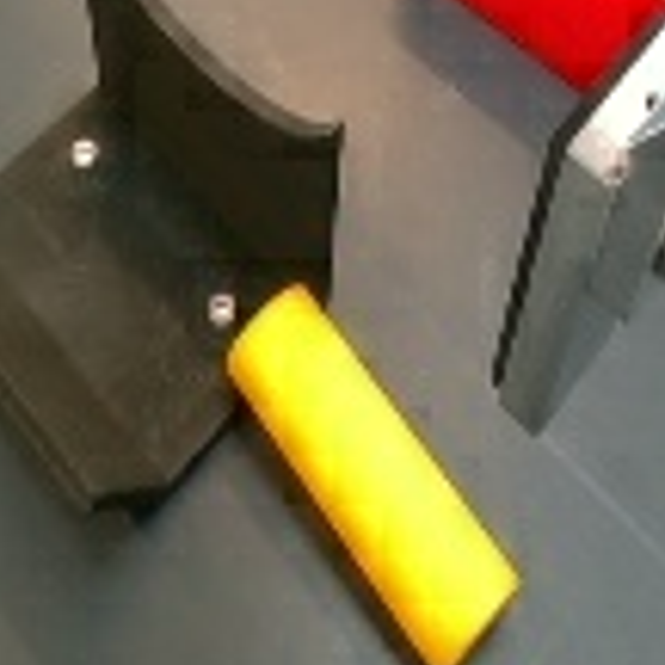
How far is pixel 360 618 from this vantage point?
29.9 centimetres

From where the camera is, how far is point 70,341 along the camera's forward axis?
0.326 meters

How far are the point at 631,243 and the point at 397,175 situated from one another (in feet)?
0.872

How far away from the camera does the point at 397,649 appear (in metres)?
0.296

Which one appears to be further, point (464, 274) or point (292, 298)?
point (464, 274)

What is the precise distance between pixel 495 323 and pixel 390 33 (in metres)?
0.115

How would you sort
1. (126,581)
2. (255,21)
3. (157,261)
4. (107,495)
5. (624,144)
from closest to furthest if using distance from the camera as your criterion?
(624,144), (107,495), (126,581), (157,261), (255,21)

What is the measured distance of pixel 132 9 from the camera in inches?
12.93

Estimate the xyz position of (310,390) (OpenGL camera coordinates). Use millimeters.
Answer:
(-7, -14, -300)

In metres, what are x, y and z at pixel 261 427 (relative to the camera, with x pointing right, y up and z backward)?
(-0.024, -0.024, -0.324)

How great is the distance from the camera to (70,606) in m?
0.294

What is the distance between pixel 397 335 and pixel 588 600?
9.2 cm

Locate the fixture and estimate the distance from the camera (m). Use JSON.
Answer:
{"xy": [113, 274], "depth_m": 0.338}

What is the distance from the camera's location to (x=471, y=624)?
277 millimetres

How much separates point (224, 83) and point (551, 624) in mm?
165

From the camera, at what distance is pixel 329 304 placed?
34.8cm

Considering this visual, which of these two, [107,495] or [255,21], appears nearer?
[107,495]

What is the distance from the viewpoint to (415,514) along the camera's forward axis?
287 mm
